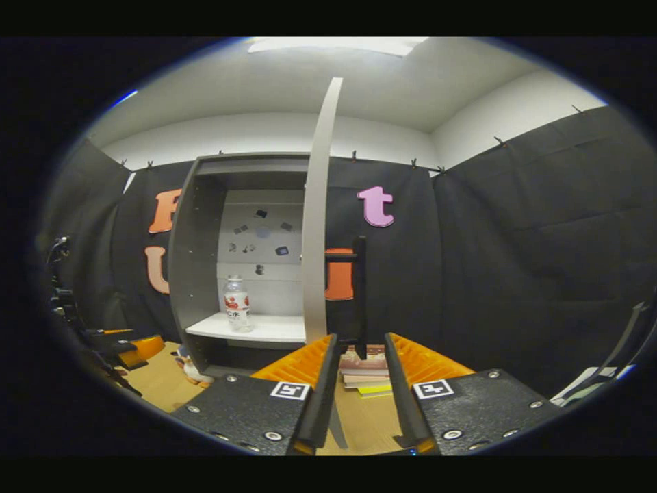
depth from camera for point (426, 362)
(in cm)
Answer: About 8.7 cm
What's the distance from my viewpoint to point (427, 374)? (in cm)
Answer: About 7.6 cm
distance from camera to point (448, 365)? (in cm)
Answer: About 7.8 cm
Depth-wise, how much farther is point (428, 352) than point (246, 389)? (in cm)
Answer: About 2.9 cm
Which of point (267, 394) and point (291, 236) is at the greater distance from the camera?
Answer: Point (291, 236)
